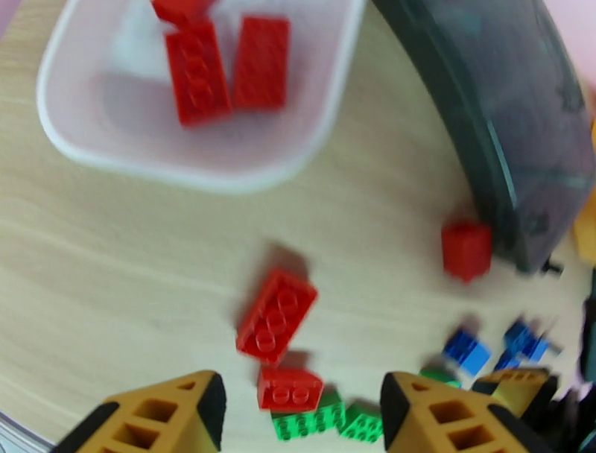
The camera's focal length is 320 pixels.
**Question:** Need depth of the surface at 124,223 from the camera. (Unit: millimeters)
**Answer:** 189

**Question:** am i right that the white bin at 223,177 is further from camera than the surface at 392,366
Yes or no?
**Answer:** No

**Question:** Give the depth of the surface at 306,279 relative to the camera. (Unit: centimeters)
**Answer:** 22.6

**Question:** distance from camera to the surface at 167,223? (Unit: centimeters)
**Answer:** 19.6

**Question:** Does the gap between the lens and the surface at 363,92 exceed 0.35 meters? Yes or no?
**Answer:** No

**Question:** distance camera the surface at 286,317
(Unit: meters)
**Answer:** 0.208

